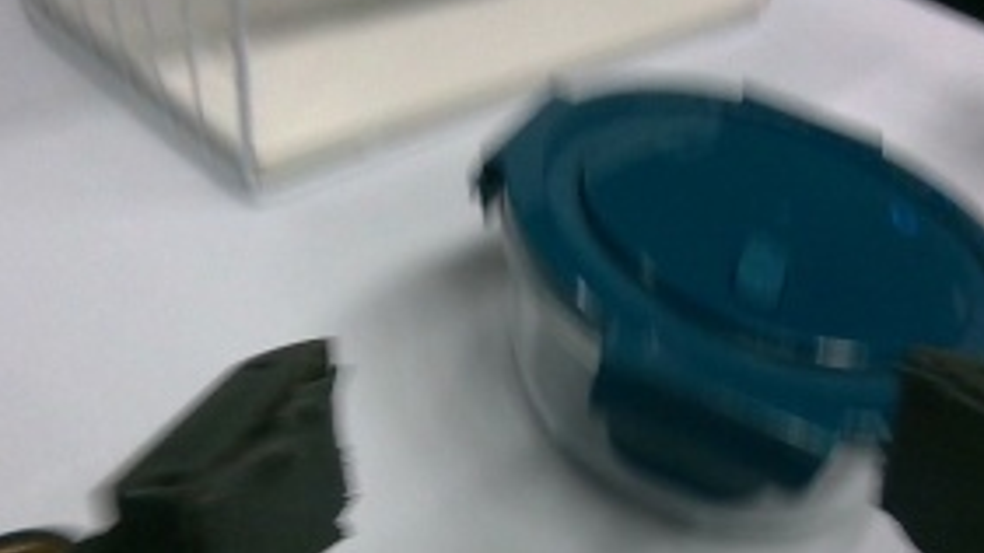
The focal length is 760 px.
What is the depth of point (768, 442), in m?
0.160
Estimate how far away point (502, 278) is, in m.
0.265
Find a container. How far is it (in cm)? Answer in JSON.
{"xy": [740, 260], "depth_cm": 18.7}
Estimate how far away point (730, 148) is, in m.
0.228
